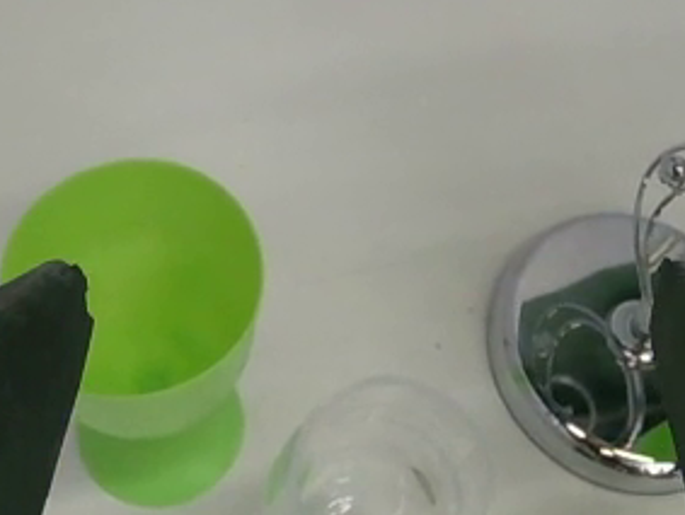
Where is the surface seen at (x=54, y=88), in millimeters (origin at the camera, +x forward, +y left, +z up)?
(530, 161, 95)

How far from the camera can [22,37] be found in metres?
0.543

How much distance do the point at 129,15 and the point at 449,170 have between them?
21.2 cm

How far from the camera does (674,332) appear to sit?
138mm

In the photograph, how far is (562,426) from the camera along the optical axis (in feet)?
1.503

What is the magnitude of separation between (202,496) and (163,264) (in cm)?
13.2

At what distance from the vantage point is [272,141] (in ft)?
1.737

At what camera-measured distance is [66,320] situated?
0.141 metres

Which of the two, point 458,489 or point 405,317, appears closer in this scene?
point 458,489

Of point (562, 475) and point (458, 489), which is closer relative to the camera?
point (458, 489)

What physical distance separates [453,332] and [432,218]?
0.067 m

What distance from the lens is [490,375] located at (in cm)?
48.1

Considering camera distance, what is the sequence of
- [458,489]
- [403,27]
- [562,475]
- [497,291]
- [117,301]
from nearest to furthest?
[458,489], [117,301], [562,475], [497,291], [403,27]

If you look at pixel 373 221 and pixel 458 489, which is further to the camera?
pixel 373 221

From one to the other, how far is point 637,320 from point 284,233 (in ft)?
0.609

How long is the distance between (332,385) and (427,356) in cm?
5.0

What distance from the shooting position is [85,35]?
549 mm

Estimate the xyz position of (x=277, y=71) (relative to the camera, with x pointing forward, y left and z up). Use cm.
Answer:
(55.2, 3.8, 11.0)

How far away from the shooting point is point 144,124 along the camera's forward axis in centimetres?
52.5

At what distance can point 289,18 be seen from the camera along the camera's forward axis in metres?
0.572

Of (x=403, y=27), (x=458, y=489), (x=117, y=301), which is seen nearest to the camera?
(x=458, y=489)

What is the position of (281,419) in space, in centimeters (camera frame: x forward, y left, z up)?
(45.8, 2.8, -7.6)

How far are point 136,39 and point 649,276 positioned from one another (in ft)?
1.043
